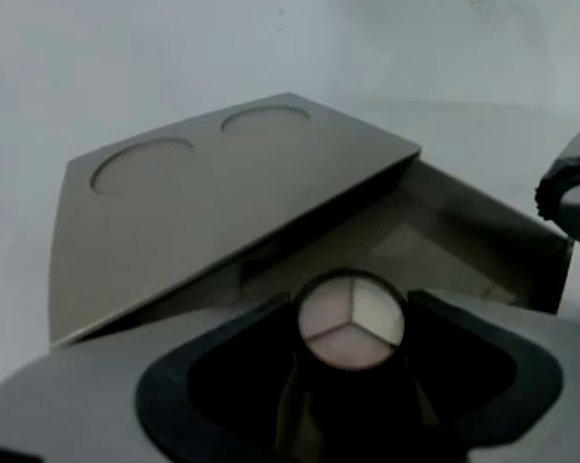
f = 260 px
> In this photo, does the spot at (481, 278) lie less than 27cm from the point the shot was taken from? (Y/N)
Y.
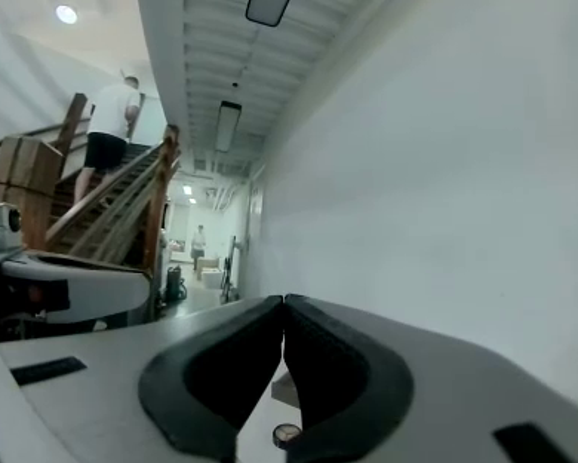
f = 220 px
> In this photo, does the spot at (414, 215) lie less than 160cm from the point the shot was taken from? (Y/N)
Y.
